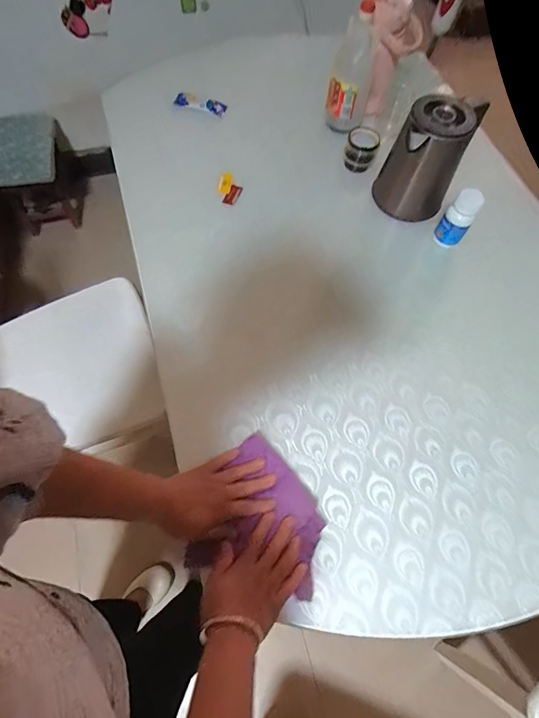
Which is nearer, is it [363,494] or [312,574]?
[312,574]

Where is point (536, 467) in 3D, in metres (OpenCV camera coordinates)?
(0.398, 0.162, 0.569)

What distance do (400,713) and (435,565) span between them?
0.863 meters

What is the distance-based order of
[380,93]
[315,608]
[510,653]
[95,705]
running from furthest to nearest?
[510,653] > [380,93] > [315,608] > [95,705]

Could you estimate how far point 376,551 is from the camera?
521 millimetres

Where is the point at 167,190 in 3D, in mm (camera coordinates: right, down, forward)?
(-294, -486, 1099)

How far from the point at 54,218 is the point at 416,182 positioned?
1.635 m

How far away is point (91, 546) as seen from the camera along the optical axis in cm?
106.4

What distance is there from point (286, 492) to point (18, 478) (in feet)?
1.061

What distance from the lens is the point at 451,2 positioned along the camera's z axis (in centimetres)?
128.5

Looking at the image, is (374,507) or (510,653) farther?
(510,653)

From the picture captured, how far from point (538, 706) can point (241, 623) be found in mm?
714

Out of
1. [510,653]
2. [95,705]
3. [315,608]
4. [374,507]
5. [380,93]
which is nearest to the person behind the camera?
[95,705]

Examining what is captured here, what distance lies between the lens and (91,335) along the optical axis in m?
0.982

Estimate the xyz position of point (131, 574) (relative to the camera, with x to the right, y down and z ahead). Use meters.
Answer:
(-0.396, 0.620, 1.097)

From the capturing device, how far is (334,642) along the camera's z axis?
111.5 cm

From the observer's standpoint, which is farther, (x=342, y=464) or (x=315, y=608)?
(x=342, y=464)

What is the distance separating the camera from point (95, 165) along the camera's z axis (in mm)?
1745

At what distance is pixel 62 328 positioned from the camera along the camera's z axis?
0.997 metres

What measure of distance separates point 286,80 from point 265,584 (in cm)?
136.4

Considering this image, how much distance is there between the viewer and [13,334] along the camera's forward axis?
1019 millimetres

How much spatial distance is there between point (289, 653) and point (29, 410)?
112.3 centimetres

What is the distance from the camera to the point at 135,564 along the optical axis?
110.3 centimetres
